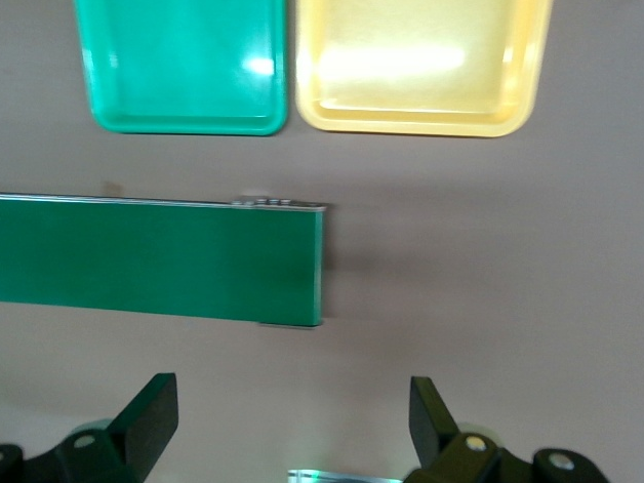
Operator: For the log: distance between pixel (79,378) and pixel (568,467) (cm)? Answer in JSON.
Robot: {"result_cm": 76.8}
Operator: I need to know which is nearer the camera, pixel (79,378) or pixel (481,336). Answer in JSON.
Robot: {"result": "pixel (481,336)"}
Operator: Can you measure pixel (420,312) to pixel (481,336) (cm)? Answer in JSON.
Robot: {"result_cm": 9.3}
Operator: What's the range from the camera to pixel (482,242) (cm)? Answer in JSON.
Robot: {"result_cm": 51.7}
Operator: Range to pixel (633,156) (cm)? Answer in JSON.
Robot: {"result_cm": 46.4}
